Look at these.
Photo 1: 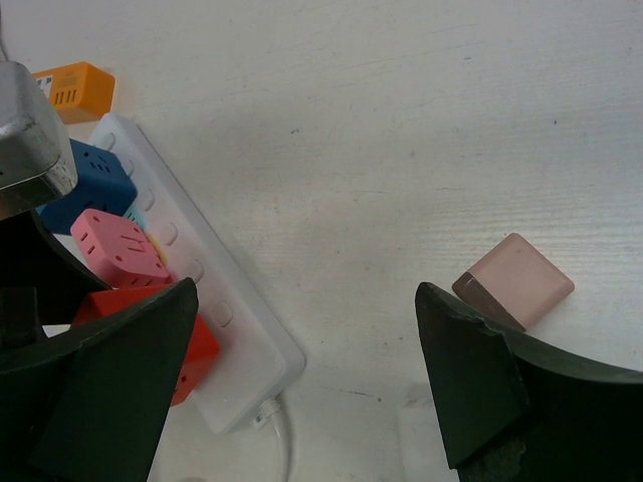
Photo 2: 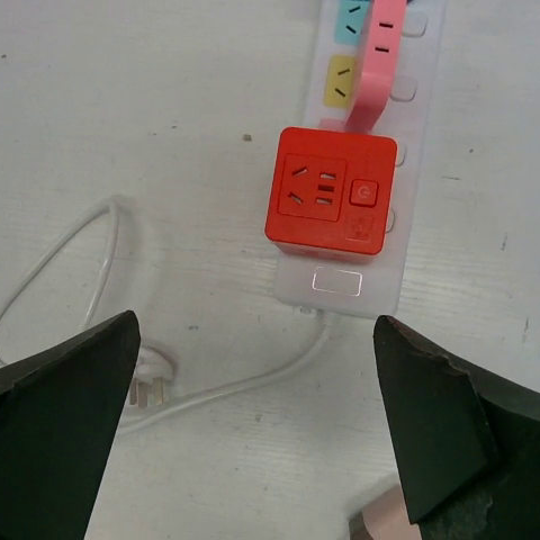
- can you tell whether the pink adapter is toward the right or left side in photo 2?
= right
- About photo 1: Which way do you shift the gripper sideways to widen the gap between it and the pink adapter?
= right
